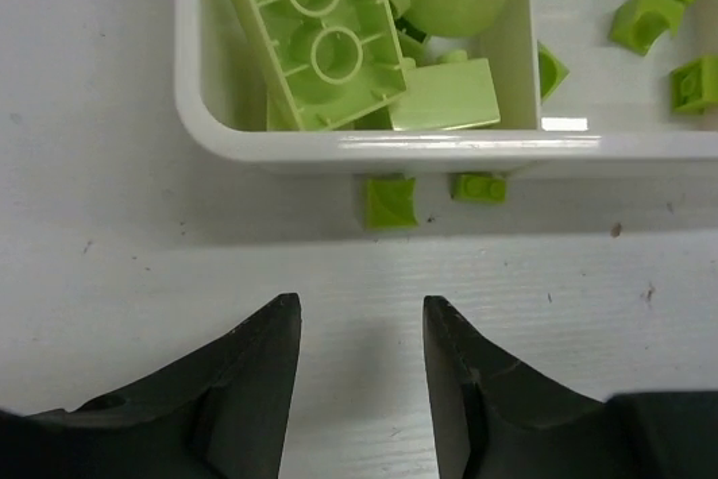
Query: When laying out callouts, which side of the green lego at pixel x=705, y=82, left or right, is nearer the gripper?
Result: left
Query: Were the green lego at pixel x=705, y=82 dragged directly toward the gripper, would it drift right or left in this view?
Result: left
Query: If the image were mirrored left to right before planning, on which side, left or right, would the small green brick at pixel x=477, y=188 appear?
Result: left
